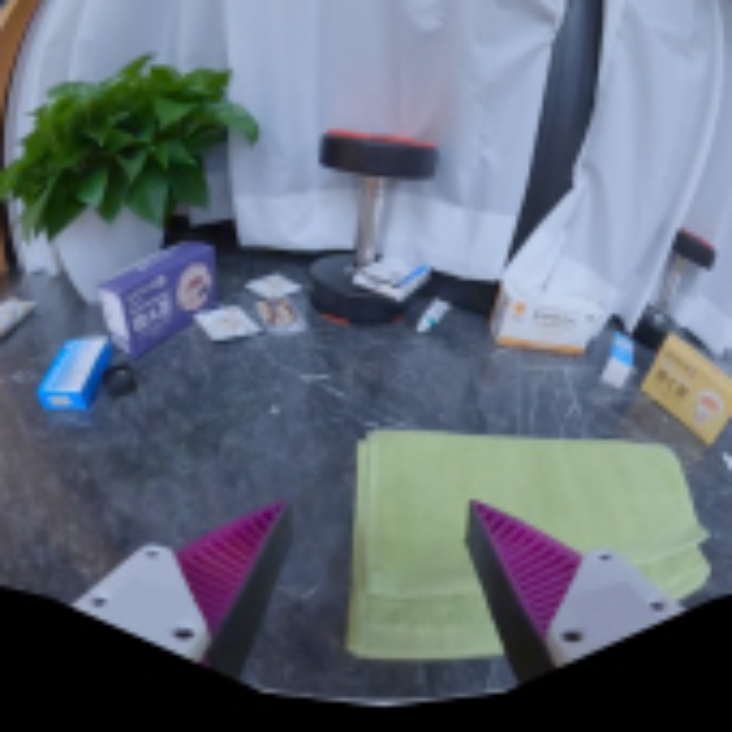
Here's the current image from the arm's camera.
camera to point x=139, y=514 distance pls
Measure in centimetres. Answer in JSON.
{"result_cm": 25.8}

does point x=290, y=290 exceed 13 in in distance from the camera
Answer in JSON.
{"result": true}

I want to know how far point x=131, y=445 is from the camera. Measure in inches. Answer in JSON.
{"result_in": 12.4}

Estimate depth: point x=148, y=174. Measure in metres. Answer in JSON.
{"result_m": 0.395}

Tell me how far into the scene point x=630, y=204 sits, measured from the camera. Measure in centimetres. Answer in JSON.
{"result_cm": 43.4}

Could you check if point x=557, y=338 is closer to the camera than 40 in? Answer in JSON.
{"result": true}

